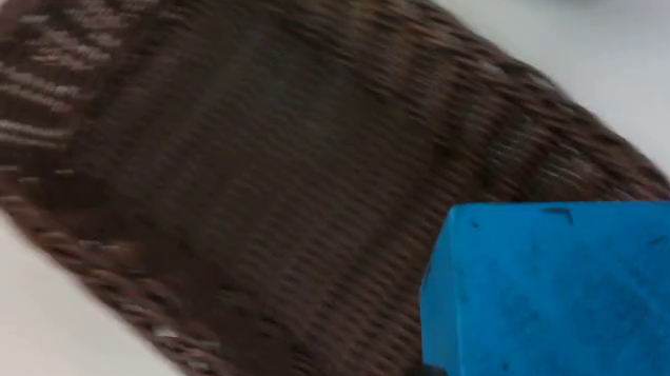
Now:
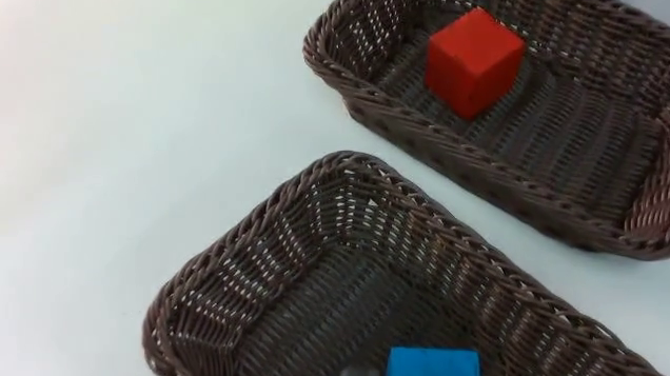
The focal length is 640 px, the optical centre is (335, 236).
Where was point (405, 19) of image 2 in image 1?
out of view
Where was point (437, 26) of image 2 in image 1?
out of view
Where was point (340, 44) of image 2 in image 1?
out of view
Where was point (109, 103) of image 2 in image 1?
out of view
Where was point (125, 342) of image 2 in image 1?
out of view
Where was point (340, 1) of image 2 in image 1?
out of view
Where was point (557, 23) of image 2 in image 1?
out of view
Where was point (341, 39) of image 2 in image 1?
out of view
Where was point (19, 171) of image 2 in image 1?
out of view
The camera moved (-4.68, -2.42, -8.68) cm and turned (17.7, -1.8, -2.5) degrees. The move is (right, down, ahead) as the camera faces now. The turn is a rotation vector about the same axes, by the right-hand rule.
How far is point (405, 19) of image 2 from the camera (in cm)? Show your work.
Same point in image 1: out of view, so can't triangulate
Estimated depth: about 53.1 cm
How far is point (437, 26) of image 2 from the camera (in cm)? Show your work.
Same point in image 1: out of view, so can't triangulate
Estimated depth: about 54.1 cm
